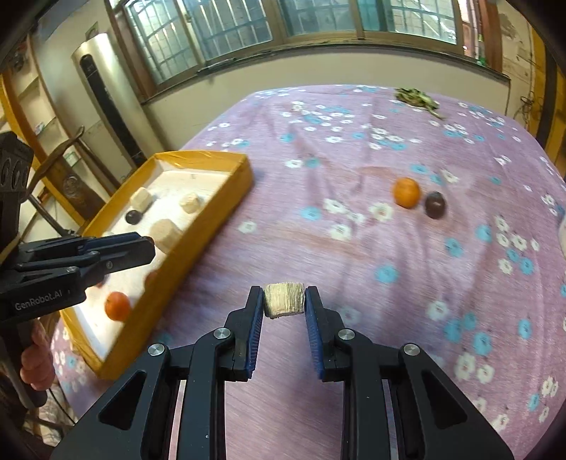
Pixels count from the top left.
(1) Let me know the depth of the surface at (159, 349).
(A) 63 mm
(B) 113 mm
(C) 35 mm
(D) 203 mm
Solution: A
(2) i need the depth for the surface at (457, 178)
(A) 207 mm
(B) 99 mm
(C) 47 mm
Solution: A
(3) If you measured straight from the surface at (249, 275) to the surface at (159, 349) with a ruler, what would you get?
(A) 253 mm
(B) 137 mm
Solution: B
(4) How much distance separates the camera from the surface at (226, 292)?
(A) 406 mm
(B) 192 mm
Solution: B
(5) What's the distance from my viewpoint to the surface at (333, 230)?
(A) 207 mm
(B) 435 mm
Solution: A
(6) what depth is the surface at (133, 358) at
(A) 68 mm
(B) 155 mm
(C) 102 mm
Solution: B
